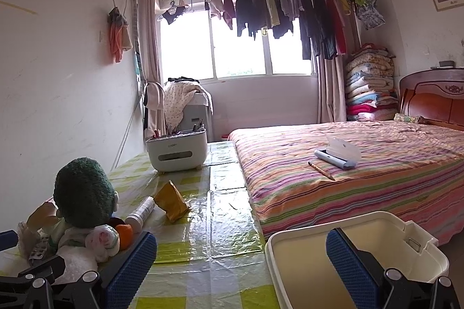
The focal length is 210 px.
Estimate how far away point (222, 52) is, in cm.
265.3
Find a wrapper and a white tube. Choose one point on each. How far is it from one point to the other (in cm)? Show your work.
Wrapper: at (171, 201), depth ≈ 38.2 cm
White tube: at (141, 209), depth ≈ 36.0 cm
Offset in the image plane ≈ 5.6 cm
Depth offset = 38.2 - 36.0 = 2.2 cm
Distance = √(offset in the image plane² + depth offset²) = √(5.6² + 2.2²) = 6.0 cm
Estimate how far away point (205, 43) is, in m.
2.567
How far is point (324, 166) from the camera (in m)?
0.546
